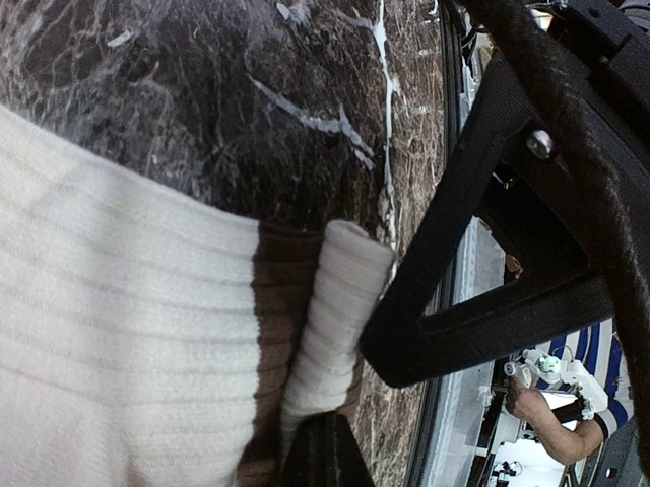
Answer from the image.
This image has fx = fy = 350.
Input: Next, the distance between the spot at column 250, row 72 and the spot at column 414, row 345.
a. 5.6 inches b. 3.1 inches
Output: b
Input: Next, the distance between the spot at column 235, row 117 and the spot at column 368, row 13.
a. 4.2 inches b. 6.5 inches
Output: a
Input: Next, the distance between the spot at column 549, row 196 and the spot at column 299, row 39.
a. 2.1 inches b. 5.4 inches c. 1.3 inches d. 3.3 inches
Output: d
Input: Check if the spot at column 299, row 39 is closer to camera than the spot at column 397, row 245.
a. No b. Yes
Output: b
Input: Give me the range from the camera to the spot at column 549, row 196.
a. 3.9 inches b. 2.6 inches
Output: b
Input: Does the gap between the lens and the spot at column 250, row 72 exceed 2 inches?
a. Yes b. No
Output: a
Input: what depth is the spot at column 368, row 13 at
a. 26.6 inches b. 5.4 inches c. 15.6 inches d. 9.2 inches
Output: b
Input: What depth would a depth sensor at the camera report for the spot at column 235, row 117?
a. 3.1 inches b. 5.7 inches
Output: a
